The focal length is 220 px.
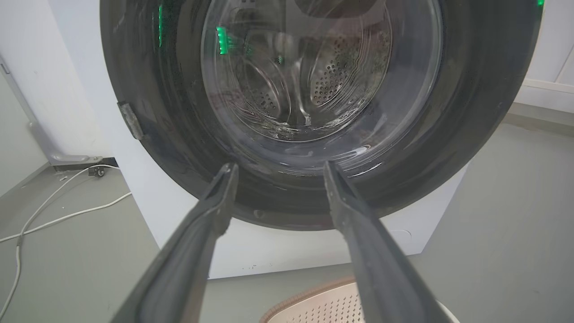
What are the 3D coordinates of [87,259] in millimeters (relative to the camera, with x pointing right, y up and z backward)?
(-558, -295, -596)

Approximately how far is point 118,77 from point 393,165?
0.392 m

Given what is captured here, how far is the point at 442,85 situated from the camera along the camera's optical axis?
29.7 centimetres

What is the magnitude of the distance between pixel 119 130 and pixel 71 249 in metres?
0.611

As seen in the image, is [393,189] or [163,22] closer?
[163,22]

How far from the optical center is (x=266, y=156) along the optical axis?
36.6 centimetres

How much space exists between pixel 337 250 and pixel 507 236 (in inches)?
21.54

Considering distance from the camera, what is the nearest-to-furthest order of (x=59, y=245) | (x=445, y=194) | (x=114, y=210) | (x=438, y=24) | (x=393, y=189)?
(x=438, y=24)
(x=393, y=189)
(x=445, y=194)
(x=59, y=245)
(x=114, y=210)

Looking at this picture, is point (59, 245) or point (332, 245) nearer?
point (332, 245)

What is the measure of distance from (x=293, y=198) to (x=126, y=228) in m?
0.632

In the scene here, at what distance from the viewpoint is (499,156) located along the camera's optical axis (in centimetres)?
95.5

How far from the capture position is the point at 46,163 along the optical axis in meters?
0.893

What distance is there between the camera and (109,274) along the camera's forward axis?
0.560 metres

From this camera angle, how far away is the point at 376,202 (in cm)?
36.3

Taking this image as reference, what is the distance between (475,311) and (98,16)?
832mm

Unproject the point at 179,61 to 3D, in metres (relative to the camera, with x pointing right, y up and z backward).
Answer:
(-0.125, 0.111, -0.258)

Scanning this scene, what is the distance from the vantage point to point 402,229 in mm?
493

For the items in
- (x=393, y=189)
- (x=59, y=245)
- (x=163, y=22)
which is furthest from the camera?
(x=59, y=245)

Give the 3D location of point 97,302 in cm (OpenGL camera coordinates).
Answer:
(-44.8, -35.1, -50.1)

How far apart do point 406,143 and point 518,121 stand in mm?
1489

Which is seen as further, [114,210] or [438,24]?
[114,210]

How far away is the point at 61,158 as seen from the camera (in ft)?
2.980

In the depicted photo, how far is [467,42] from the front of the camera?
26.0cm
